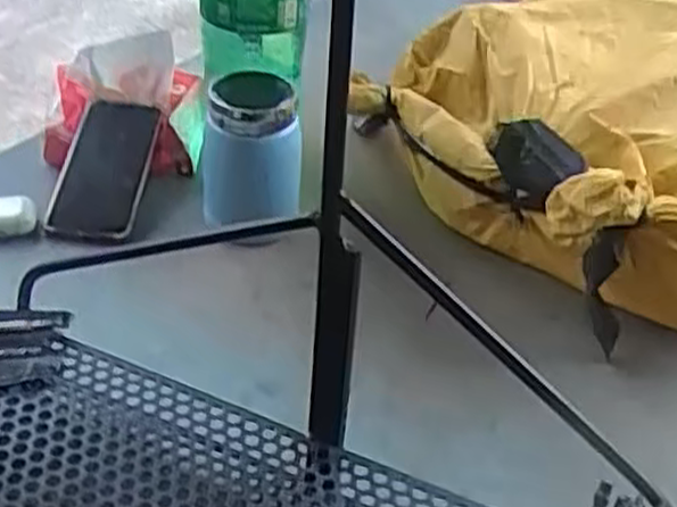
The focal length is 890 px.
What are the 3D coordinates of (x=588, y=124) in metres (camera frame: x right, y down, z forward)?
(0.198, -0.102, 0.707)

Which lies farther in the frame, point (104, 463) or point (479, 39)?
point (479, 39)

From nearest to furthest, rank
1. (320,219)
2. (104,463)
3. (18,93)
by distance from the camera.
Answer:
1. (320,219)
2. (104,463)
3. (18,93)

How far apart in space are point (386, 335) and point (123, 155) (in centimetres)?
29.8

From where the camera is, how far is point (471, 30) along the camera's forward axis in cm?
81.6

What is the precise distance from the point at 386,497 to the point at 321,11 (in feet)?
1.677

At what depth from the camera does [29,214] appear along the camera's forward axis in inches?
30.12

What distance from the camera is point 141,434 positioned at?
50.8 cm

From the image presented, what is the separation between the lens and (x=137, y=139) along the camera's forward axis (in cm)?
81.6

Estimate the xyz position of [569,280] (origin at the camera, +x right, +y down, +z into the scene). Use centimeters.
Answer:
(19.7, 2.3, 75.9)

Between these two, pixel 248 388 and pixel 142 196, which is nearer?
pixel 248 388

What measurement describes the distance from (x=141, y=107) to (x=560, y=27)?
0.406 m

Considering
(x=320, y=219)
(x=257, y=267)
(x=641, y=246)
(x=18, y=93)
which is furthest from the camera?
(x=18, y=93)

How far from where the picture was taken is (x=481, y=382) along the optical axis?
0.664 metres

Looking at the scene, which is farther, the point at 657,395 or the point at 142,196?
the point at 142,196

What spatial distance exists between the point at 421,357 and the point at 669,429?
187 mm

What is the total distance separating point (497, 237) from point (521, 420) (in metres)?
0.196

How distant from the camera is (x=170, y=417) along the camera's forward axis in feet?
1.703

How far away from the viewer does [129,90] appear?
846 millimetres

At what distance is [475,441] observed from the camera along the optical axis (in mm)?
648

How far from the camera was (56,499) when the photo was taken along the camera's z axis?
465 millimetres

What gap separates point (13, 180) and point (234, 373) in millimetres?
293

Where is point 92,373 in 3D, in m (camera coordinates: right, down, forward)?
(-0.149, 0.073, 0.542)
